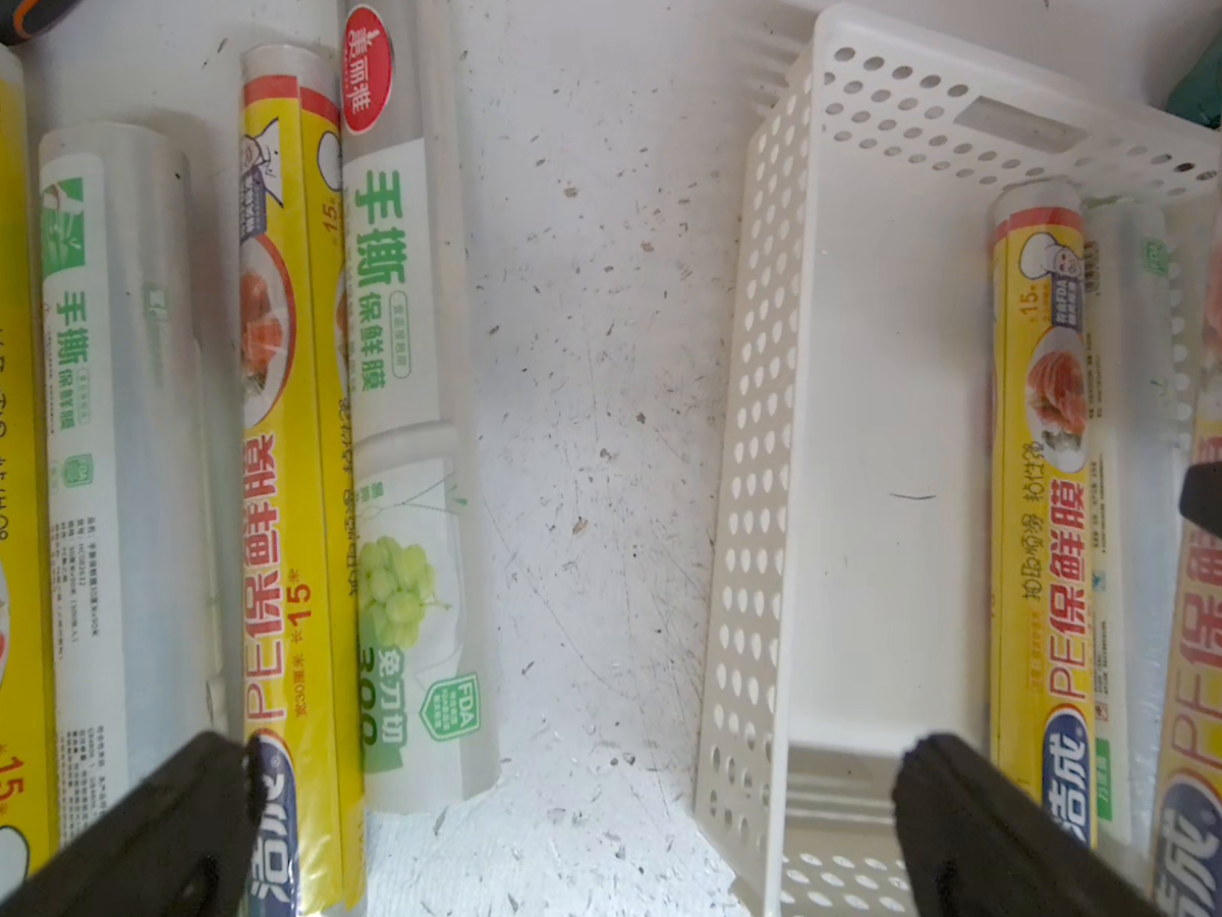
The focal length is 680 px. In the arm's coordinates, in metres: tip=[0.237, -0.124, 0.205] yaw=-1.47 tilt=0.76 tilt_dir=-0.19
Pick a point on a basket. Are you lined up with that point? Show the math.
Basket: at (910, 122)
Where the gripper would land if lowered vertically: (463, 648)
Error right in the picture ≈ 0.207 m
Error up in the picture ≈ 0.223 m
Picture right, in the arm's axes = (cos(yaw), sin(yaw)) = (cos(-1.47), sin(-1.47)) = (0.101, -0.995)
Picture up, in the arm's axes = (-sin(yaw), cos(yaw)) = (0.995, 0.101)
Move = error right × picture right + error up × picture up = 0.207 × (0.101, -0.995) + 0.223 × (0.995, 0.101) = (0.243, -0.183) m
Goal = tip + move = (0.237, -0.124) + (0.243, -0.183) = (0.480, -0.307) m
Distance to move = √(0.243² + (-0.183)²) = 0.304 m
Lined up (within 0.02 m)? 0.304 ≥ 0.02, so no
